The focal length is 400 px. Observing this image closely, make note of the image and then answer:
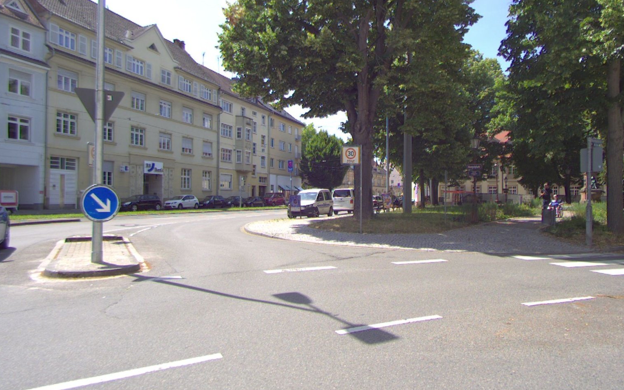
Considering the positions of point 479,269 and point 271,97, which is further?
point 271,97

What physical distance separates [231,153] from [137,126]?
53.3ft

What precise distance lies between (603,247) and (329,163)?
181 feet

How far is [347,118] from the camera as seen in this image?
16509mm

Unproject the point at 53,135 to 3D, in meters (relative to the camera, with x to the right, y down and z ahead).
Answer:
(-20.48, -4.55, 31.91)

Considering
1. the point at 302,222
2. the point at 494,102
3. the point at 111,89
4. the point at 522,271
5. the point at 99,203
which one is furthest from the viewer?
the point at 494,102

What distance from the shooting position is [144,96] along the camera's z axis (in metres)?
40.5

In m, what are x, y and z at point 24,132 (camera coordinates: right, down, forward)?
(-22.63, -4.71, 31.69)

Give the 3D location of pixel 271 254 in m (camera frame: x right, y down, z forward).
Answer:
(-0.94, 1.32, 9.26)

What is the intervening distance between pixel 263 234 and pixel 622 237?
473 inches

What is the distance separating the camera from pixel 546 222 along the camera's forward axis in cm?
1518

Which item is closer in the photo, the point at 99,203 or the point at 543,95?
the point at 99,203

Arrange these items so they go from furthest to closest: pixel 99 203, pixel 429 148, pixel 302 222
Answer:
pixel 429 148 → pixel 302 222 → pixel 99 203

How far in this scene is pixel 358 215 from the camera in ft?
51.9

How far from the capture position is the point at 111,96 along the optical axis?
3707 centimetres

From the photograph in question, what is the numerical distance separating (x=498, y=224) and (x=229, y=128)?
44.2 metres

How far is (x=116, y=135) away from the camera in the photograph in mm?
37471

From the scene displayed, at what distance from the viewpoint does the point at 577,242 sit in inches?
503

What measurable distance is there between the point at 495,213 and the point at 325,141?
47.2 meters

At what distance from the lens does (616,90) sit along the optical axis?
13.6 meters

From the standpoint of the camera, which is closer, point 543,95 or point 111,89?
point 543,95

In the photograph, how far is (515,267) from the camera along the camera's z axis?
8207mm

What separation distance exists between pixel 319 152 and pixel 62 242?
56.1 meters
